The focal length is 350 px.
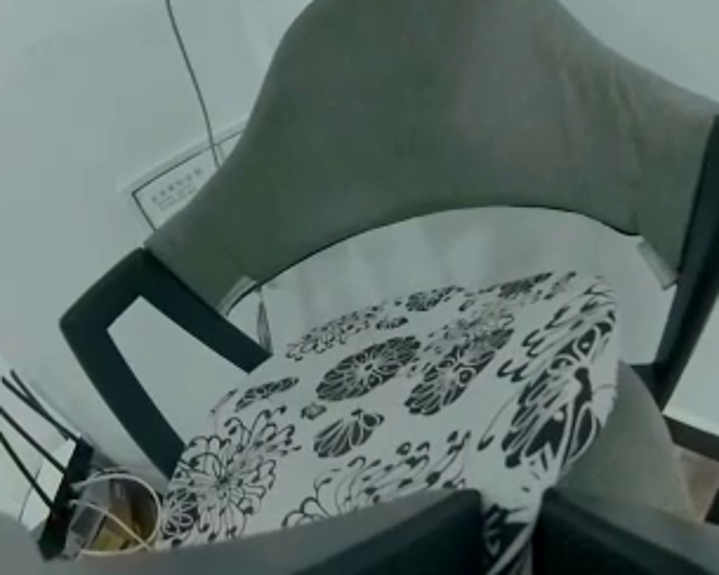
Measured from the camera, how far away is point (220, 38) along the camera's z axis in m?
0.619

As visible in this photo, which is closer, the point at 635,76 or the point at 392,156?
the point at 635,76

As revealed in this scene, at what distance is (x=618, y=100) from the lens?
175 millimetres

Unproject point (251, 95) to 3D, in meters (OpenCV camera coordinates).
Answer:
(-0.222, -0.357, 0.673)

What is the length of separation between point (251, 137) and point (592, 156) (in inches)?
13.53

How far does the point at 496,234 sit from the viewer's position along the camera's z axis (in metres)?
0.549

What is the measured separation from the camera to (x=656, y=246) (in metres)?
0.177

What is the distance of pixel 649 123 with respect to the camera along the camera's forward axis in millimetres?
149

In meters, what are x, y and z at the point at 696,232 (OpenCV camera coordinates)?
(0.169, -0.034, 0.128)

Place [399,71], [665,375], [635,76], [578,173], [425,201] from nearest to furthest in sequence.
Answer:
[635,76], [665,375], [578,173], [399,71], [425,201]

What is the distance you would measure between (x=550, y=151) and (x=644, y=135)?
103mm

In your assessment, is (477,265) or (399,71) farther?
(477,265)

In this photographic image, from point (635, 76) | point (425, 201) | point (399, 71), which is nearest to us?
point (635, 76)

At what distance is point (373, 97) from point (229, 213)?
0.627 feet

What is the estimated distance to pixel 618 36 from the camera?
0.233 meters

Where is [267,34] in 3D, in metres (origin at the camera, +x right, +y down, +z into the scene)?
(-0.205, -0.472, 0.643)

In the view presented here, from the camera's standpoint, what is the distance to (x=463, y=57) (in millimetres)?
289

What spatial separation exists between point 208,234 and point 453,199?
0.259m

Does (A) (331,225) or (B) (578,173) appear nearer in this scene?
(B) (578,173)

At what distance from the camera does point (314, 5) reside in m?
0.354

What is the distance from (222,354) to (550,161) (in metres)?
0.388

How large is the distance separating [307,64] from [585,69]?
281mm

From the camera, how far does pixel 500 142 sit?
0.294 metres
